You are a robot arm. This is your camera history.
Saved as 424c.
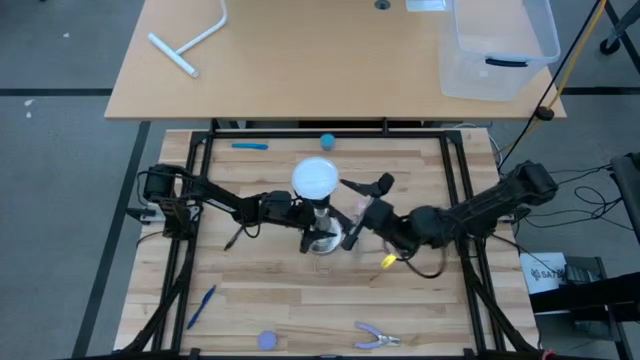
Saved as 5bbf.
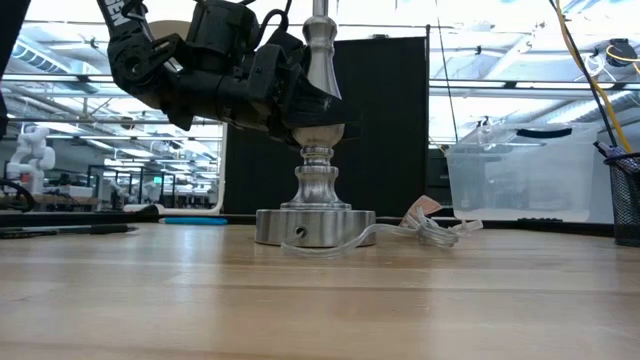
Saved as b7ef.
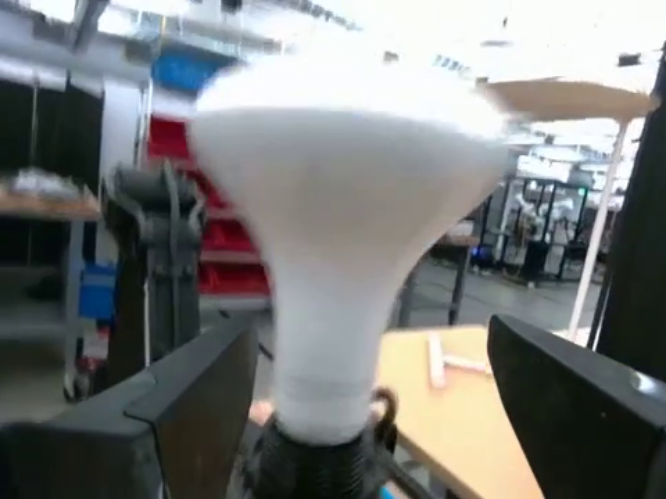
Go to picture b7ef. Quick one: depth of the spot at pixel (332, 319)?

0.119 meters.

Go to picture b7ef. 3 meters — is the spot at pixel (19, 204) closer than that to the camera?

Yes.

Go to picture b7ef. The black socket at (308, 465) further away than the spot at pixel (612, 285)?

No.

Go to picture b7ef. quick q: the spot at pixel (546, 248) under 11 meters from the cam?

Yes.

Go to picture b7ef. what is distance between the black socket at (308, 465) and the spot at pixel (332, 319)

0.044 meters.

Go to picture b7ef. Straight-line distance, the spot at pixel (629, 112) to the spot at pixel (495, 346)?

1.001 meters.

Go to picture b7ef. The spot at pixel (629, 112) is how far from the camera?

0.881 meters.

